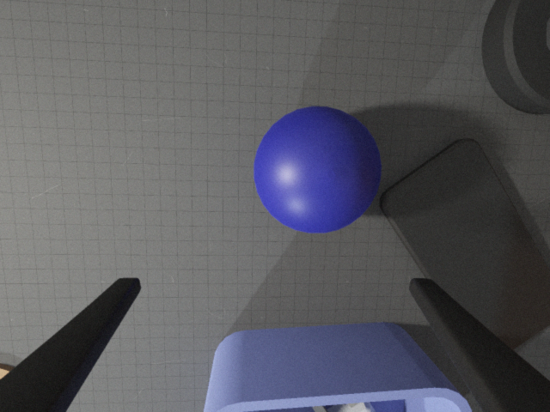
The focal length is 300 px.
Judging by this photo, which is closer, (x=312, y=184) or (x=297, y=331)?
(x=312, y=184)

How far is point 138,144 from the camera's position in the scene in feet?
0.614

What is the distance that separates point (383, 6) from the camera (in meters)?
0.184

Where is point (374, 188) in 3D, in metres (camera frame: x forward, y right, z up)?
(0.145, 0.047, 0.008)

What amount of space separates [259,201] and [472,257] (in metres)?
0.149

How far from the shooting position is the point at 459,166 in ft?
0.641

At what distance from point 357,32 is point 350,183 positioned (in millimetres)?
111

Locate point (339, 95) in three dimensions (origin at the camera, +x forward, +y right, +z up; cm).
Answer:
(19.1, 4.1, 6.9)

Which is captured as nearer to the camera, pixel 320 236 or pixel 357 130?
pixel 357 130

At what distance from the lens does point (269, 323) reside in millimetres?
212

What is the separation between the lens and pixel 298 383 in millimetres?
161

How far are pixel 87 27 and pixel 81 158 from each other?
75 mm

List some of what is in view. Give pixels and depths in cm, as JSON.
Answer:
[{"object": "ball", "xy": [317, 169], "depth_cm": 13.1}, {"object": "phone", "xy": [472, 240], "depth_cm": 20.4}]

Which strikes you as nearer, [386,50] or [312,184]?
[312,184]

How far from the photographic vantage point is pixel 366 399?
155 mm

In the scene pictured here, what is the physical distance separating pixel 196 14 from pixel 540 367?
0.348 meters

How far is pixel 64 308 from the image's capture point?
200 mm

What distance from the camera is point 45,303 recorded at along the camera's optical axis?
0.199 m
